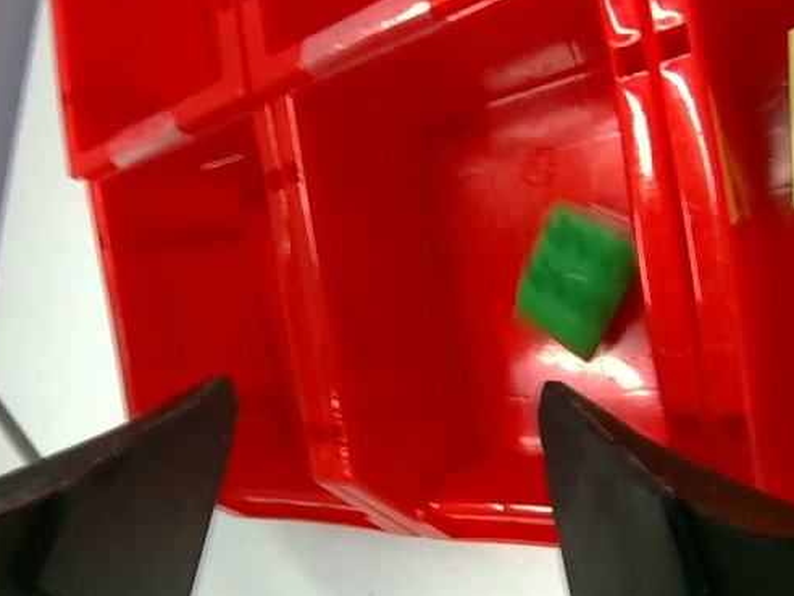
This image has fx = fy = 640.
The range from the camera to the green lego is 214 mm.
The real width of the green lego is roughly 33 mm.
